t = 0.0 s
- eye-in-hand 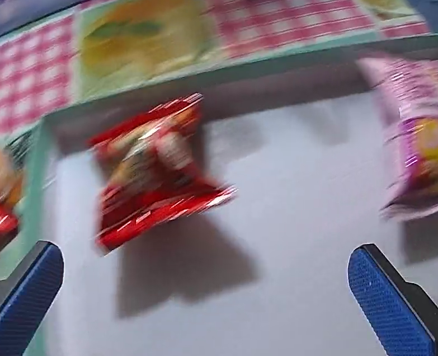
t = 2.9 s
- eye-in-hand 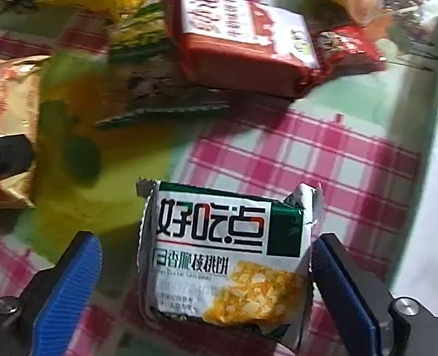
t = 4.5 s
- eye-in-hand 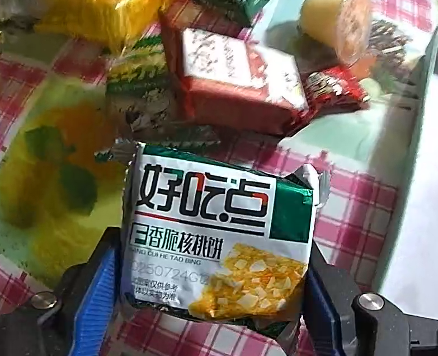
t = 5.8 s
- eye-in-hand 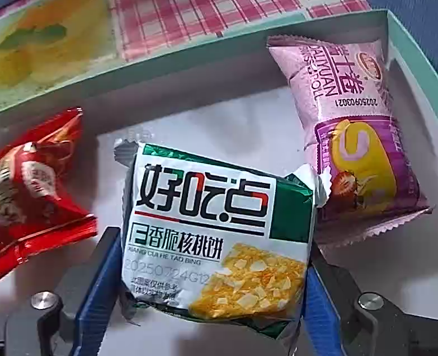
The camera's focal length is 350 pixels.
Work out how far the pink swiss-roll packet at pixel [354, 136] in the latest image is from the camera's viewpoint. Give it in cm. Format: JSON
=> {"result_cm": 13.1}
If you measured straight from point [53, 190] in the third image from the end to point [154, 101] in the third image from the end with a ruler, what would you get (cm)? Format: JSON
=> {"result_cm": 7.4}
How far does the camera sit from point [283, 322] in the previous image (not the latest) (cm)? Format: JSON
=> {"result_cm": 9.7}
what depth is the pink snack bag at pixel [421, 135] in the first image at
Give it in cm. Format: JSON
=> {"result_cm": 15.7}
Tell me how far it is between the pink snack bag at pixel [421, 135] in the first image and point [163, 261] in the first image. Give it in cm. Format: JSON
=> {"result_cm": 15.6}
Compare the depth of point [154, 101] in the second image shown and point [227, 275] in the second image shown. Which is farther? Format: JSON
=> {"result": "point [154, 101] in the second image shown"}
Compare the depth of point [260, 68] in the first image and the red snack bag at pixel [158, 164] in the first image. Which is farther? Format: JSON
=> {"result": "point [260, 68] in the first image"}
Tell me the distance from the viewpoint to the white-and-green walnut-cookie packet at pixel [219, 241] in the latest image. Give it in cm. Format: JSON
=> {"result_cm": 10.1}
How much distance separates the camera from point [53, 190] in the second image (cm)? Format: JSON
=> {"result_cm": 17.0}
